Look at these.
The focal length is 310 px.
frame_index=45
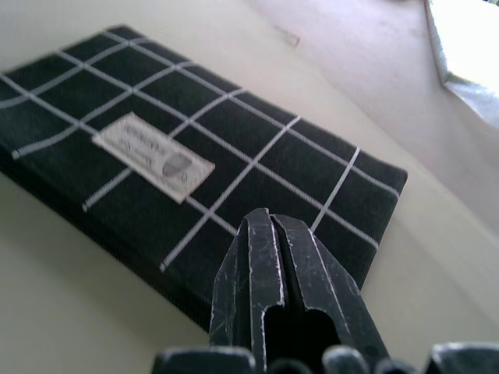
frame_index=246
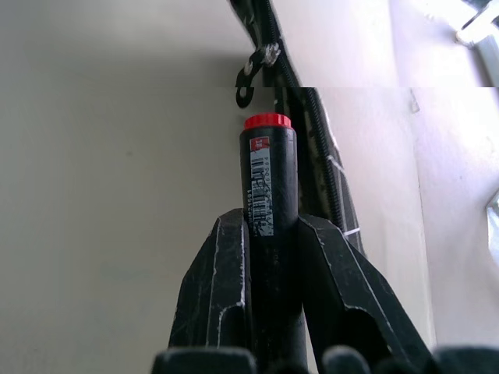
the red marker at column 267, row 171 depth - 9.1 cm
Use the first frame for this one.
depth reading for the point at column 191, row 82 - 18.0 cm
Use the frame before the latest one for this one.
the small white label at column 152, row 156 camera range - 14.5 cm
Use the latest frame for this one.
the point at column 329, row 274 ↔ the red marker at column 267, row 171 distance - 3.7 cm
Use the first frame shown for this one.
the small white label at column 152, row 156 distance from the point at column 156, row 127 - 1.9 cm
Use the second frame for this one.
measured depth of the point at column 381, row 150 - 30.3 cm
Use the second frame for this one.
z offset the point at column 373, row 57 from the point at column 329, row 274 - 29.4 cm
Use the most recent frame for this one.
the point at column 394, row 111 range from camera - 33.8 cm
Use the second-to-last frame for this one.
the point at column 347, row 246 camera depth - 13.6 cm
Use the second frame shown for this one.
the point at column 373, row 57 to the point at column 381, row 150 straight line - 12.9 cm
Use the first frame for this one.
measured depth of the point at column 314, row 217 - 14.0 cm
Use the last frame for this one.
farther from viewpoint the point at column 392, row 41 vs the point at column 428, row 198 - the point at column 392, row 41
